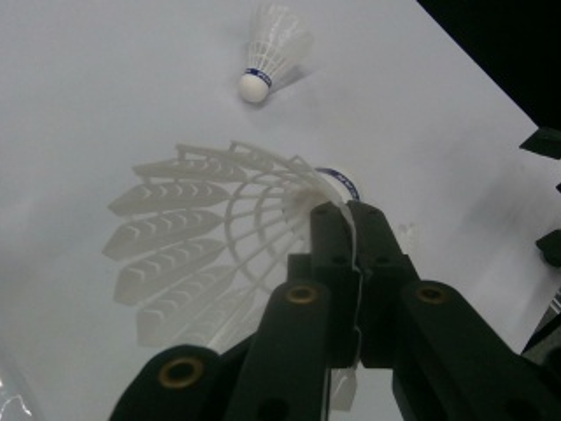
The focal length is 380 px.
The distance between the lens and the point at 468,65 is 47.4 cm.
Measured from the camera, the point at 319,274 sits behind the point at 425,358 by 2.3 cm.
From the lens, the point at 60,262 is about 24.6 cm away.
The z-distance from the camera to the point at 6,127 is 27.2 cm.
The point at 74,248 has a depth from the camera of 25.2 cm.
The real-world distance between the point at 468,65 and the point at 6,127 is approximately 49.3 cm.
